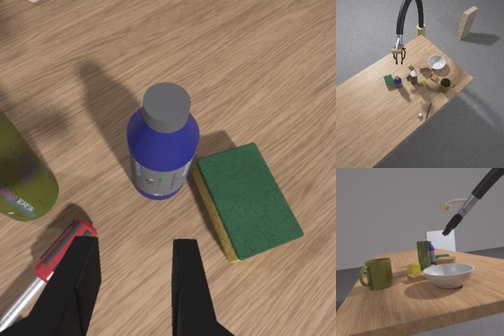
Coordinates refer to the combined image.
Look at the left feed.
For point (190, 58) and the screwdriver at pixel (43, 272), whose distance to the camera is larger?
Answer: Point (190, 58)
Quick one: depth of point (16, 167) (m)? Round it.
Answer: About 0.18 m
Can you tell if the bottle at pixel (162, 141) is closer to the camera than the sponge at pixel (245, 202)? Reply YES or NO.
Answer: YES
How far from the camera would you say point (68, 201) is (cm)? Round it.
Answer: About 26 cm
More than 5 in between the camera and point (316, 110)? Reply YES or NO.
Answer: YES
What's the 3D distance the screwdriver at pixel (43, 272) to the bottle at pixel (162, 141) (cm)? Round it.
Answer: About 14 cm
